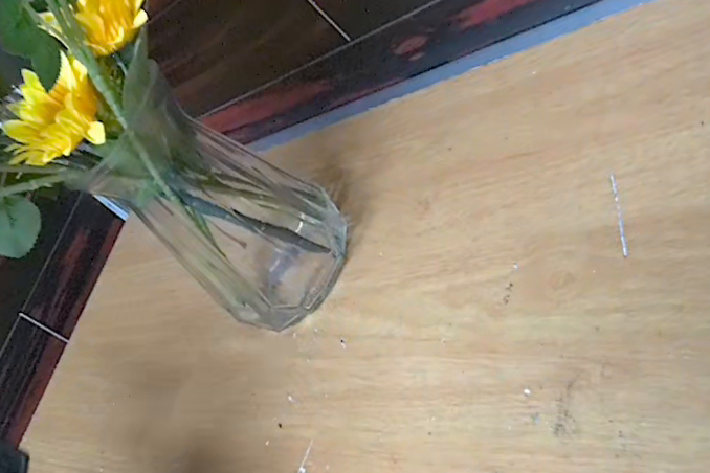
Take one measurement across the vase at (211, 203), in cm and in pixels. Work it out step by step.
Real span ≈ 17.5 cm
Opposite edges: (120, 136), (330, 291)
Apparent span = √((330 - 120)² + (291 - 136)²) = 261 px
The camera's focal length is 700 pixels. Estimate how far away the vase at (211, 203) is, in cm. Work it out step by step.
Distance from the camera = focal length × real span / apparent span = 700 × 17.5 / 261 = 46.9 cm
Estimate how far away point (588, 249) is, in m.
0.362
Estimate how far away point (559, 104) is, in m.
0.432
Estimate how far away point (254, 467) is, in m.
0.458
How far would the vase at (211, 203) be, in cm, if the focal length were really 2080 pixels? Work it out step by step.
Distance from the camera = focal length × real span / apparent span = 2080 × 17.5 / 261 = 139.5 cm
